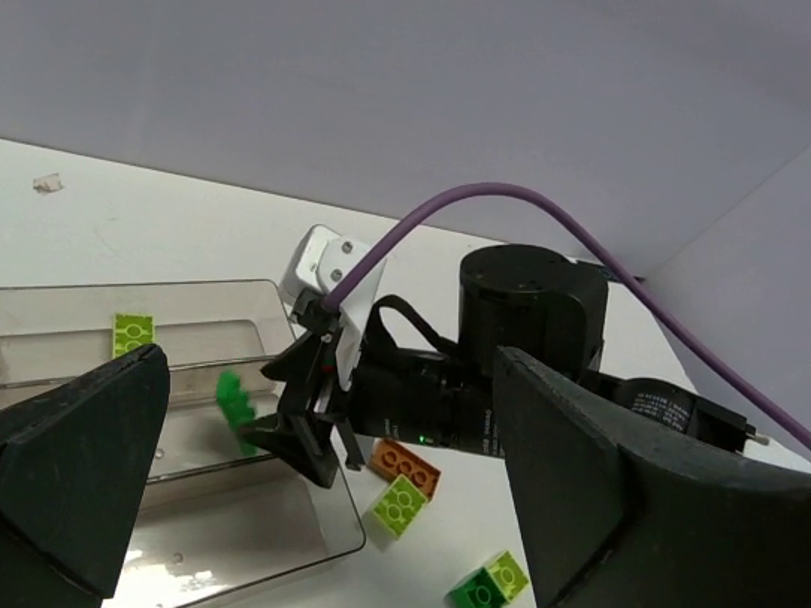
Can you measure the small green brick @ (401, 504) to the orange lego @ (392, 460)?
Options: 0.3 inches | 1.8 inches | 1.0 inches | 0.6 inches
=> 1.8 inches
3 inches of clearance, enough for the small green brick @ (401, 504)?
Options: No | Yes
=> Yes
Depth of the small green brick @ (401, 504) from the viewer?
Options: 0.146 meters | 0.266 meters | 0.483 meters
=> 0.483 meters
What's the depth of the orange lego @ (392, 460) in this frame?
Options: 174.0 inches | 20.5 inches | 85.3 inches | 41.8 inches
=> 20.5 inches
